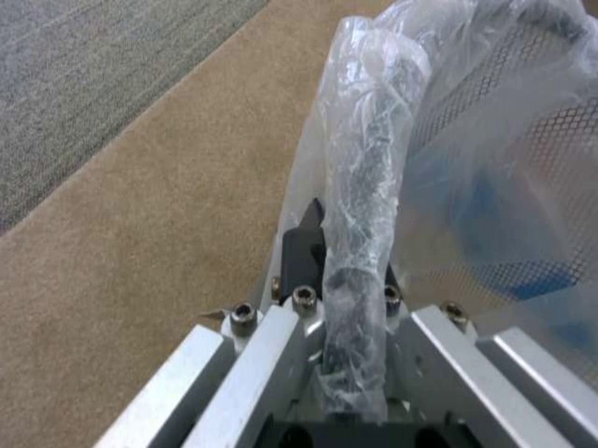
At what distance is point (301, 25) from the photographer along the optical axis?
0.632 m

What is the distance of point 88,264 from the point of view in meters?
0.335

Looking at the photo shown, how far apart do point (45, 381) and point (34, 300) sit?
0.068 meters

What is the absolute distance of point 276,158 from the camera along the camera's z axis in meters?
0.459

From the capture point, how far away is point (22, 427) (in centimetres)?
26.2

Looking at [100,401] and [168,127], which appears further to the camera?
[168,127]

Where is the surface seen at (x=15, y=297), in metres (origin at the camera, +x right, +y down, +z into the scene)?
(-0.291, 0.057, 0.307)

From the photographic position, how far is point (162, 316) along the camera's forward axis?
0.328 meters

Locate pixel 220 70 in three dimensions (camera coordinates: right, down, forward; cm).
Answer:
(-13.5, -19.9, 52.1)

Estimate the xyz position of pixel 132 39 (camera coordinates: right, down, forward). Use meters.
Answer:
(-0.287, -0.239, 0.519)

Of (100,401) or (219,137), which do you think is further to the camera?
(219,137)

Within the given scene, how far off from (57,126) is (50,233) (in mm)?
138

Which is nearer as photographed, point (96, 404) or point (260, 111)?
point (96, 404)

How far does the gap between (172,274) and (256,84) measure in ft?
0.955

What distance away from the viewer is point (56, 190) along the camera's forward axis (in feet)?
1.204

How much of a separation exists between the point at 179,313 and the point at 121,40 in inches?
15.57

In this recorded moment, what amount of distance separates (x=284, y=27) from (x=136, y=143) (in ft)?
1.159

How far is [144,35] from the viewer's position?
1.736ft

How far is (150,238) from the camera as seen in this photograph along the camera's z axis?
0.364 m

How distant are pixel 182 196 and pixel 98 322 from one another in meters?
0.145

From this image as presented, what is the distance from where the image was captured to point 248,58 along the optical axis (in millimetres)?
550
